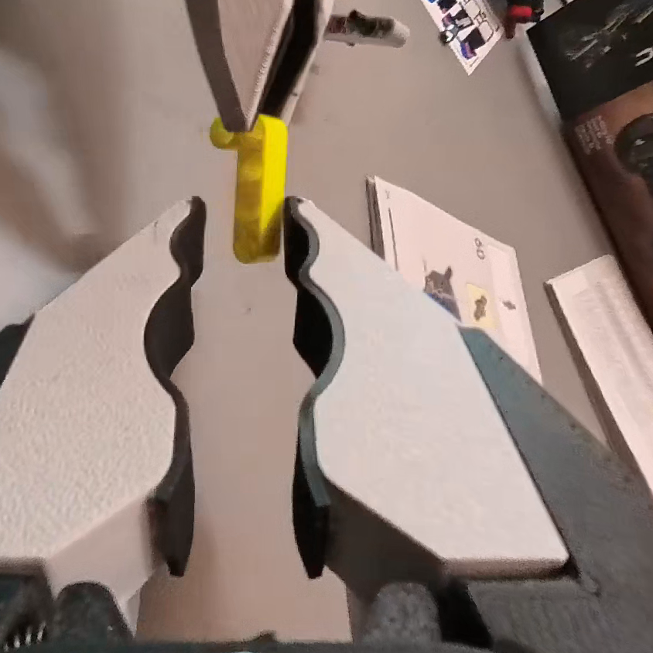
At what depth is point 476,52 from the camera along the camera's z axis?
35.4 cm

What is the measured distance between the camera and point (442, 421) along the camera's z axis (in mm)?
83

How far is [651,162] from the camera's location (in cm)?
39.2

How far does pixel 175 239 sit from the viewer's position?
0.111 meters

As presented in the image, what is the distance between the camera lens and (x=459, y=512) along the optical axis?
0.239 ft

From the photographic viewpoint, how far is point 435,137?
0.292 meters

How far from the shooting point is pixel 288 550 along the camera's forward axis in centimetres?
17.3

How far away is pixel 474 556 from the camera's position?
2.72 inches
